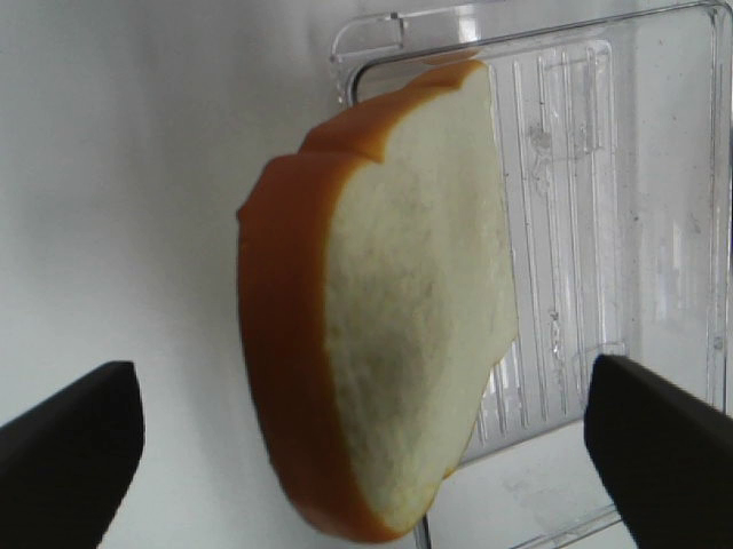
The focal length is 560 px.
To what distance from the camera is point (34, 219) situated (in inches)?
7.06

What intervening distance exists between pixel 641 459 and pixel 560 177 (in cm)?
15.6

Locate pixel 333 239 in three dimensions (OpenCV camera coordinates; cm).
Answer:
(-0.6, -0.2, 10.2)

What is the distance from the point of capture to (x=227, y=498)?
0.22 metres

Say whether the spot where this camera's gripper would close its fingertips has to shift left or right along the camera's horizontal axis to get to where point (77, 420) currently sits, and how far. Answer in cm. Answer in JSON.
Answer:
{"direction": "left", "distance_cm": 4.7}

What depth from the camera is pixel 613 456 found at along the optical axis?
0.364ft

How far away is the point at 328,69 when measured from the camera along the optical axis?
19.8 cm

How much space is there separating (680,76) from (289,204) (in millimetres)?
216

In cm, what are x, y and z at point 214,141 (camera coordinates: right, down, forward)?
(-5.1, -3.7, 19.2)

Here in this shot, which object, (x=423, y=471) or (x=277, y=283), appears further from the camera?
(x=423, y=471)

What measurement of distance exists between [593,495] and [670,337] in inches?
3.48

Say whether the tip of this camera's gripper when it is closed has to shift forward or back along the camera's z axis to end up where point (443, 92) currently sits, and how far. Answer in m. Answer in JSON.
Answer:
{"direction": "forward", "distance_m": 0.030}

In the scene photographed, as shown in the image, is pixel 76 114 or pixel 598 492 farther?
pixel 598 492

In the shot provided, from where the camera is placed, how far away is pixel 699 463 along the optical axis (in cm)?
8.6

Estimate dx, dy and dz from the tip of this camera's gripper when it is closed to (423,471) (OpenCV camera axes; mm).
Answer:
(14, 21, 14)

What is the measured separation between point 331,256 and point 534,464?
215 millimetres

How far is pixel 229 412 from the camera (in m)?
0.21

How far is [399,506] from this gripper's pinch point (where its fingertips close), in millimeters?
25

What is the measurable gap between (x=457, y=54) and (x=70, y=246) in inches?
5.92

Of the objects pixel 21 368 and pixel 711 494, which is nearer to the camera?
pixel 711 494

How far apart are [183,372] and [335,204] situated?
0.13 m

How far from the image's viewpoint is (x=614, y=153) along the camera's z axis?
9.55 inches

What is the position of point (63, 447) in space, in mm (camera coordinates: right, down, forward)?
(-48, 32, 91)

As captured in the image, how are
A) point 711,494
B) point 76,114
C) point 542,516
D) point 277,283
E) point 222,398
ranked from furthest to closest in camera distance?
point 542,516
point 222,398
point 76,114
point 277,283
point 711,494

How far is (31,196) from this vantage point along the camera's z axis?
178mm

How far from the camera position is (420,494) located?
0.441 ft

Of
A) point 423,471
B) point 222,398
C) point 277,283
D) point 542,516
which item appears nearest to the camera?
point 277,283
